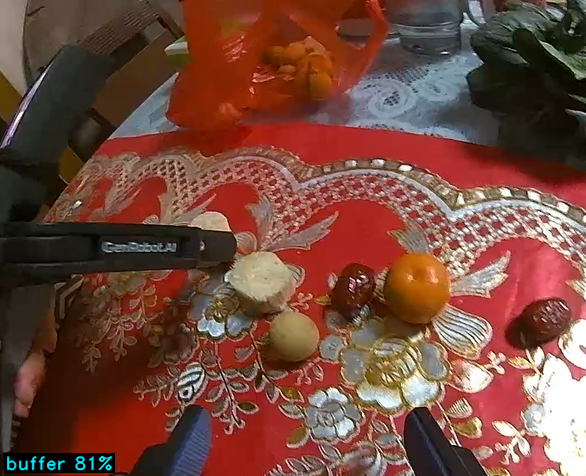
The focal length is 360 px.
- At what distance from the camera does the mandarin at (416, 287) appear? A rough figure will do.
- ~15 centimeters.
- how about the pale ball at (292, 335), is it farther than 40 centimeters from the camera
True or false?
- False.
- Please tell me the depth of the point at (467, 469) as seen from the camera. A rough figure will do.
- ~7 centimeters.
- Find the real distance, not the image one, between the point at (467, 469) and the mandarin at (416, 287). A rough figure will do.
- ~9 centimeters.
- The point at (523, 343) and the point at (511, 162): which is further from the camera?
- The point at (511, 162).
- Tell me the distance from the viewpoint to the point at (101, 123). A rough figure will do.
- ~77 centimeters.
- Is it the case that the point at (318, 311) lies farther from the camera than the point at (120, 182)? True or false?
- False.
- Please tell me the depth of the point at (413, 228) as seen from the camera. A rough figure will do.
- ~20 centimeters.
